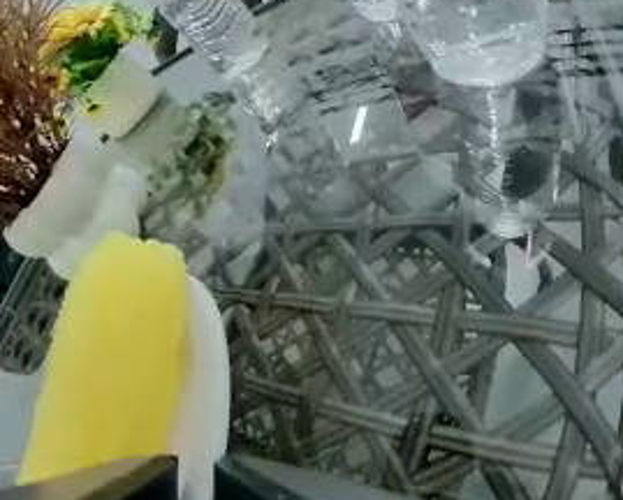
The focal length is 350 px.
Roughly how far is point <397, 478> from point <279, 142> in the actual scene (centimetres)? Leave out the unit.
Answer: 20.9
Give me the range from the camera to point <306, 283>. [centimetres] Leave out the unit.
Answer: 17.0
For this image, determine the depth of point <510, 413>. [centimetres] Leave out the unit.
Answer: 10.5
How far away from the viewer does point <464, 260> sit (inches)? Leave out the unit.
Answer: 5.5
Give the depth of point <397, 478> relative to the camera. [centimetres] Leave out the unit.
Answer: 10.8
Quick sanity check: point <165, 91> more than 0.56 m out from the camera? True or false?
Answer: False.
